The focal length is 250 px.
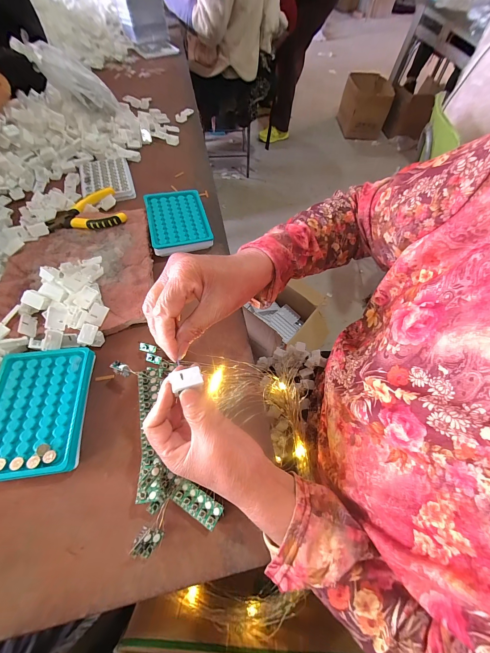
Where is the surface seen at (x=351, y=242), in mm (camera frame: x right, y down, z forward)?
(137, -106, 319)

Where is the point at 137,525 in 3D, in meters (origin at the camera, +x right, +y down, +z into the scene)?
(-0.104, 0.194, 0.247)

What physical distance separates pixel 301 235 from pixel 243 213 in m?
1.433

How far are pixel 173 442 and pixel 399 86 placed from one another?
2715 mm

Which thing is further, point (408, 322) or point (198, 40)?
point (198, 40)

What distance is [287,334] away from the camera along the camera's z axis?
1129 mm

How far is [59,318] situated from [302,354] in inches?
14.62

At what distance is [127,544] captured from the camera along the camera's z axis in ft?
0.791

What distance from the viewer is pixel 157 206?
44.9 centimetres

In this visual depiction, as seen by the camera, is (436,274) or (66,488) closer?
(436,274)

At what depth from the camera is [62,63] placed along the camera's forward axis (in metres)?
0.476

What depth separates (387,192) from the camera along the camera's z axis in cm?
26.9

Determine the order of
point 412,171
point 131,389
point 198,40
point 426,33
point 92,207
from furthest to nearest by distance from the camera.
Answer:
point 426,33 → point 198,40 → point 92,207 → point 131,389 → point 412,171

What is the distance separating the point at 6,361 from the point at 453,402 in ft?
1.449

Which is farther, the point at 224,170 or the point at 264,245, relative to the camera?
the point at 224,170

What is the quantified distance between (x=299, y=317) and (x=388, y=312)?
920 mm

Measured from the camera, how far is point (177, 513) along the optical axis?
255 millimetres

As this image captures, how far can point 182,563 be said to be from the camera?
23.6cm

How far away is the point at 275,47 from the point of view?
145.7 cm

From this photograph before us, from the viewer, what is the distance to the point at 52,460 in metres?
0.251

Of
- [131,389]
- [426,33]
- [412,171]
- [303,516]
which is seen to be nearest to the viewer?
[303,516]

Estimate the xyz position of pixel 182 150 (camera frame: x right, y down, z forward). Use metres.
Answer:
(-0.141, -0.403, 0.589)

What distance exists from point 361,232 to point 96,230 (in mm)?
414
